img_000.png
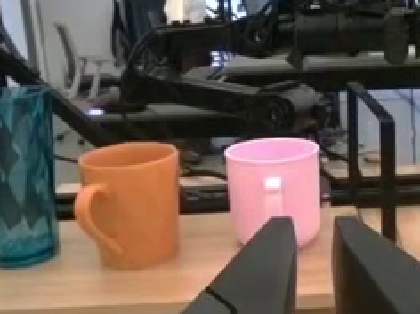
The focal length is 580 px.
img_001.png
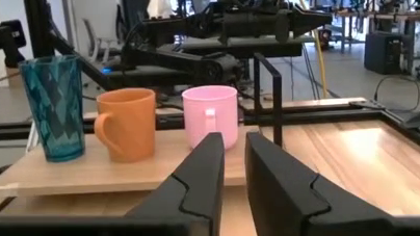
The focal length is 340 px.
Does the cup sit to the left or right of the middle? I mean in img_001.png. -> left
